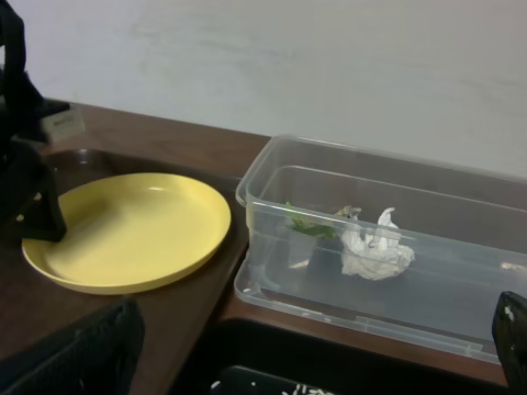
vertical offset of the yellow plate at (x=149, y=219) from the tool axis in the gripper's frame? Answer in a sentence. Shift 11.1 centimeters down.
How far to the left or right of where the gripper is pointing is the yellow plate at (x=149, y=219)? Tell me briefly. Best guess: 17.5 centimeters to the left.
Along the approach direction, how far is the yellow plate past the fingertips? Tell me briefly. About 26.3 centimeters, forward only.
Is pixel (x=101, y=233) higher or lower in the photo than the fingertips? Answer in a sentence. In the photo, pixel (x=101, y=233) appears higher than the fingertips.
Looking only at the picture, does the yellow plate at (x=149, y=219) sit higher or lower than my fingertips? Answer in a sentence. The yellow plate at (x=149, y=219) is higher in the picture.
